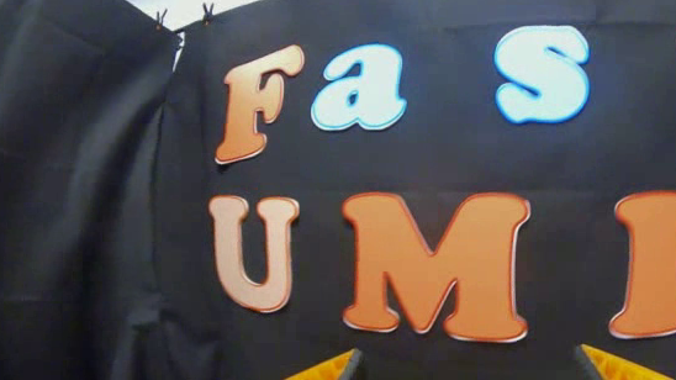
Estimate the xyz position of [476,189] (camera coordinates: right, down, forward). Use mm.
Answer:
(256, -1, 719)

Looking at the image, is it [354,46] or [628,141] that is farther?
[354,46]

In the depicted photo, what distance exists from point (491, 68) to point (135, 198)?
3.466ft

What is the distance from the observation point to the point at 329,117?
0.911 metres

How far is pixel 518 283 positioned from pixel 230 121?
843 millimetres

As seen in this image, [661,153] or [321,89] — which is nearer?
[661,153]

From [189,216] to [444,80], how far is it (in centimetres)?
78.1

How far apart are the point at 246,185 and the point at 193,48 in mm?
654

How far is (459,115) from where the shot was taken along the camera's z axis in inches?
30.03

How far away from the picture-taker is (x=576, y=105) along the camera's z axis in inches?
25.71

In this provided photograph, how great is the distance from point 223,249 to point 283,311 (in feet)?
0.781

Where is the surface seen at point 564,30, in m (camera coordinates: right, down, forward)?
(0.446, -0.395, 0.688)

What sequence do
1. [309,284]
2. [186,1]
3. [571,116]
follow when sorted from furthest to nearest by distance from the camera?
1. [186,1]
2. [309,284]
3. [571,116]

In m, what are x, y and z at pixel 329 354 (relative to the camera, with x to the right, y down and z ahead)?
(-0.040, 0.401, 0.814)

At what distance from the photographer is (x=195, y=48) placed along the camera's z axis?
125.0cm

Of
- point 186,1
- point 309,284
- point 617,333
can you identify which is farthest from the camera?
point 186,1

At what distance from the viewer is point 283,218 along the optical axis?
36.05 inches

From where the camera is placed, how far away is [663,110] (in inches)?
22.35

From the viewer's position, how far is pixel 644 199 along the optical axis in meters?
0.567

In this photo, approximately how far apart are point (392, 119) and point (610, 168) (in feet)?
1.484

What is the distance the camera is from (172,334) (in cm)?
108.9

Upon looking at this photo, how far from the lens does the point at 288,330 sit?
0.877 meters

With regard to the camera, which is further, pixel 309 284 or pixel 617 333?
pixel 309 284
